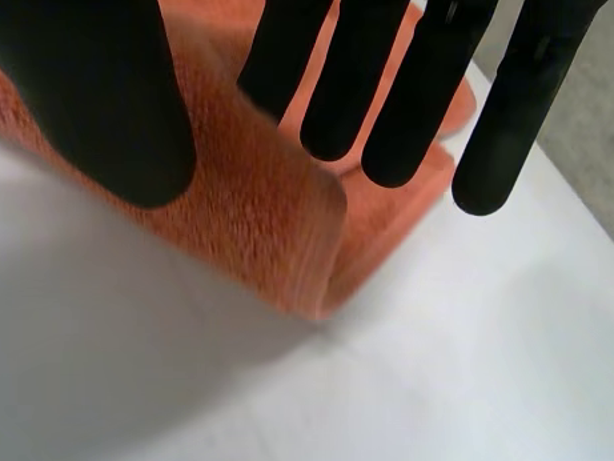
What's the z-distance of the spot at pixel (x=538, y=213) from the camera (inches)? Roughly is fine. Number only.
17
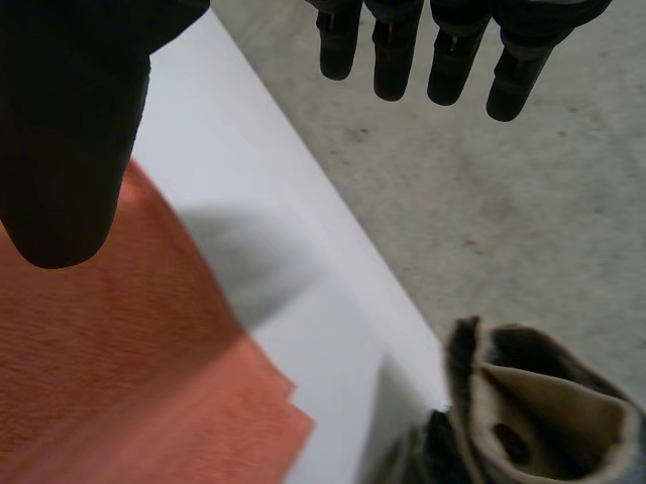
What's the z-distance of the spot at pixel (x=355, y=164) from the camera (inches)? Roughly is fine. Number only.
21
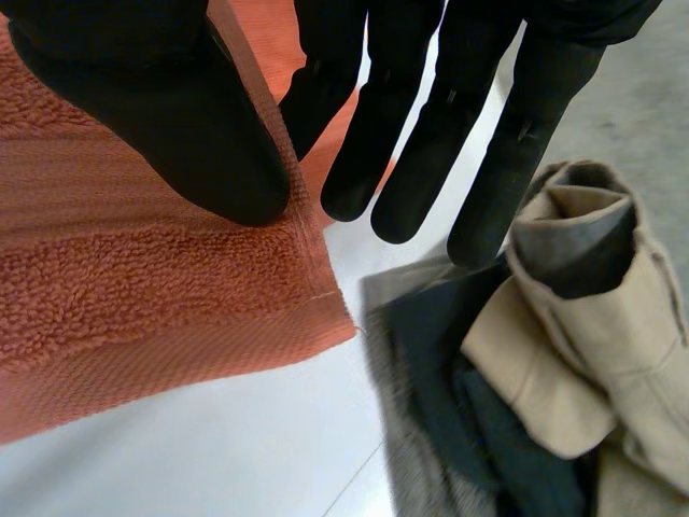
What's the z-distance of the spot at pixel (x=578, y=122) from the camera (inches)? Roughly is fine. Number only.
21
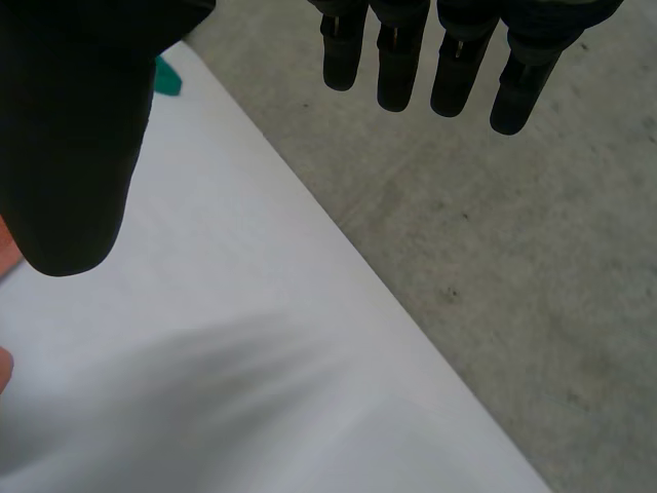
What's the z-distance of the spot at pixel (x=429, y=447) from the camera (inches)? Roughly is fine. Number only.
16
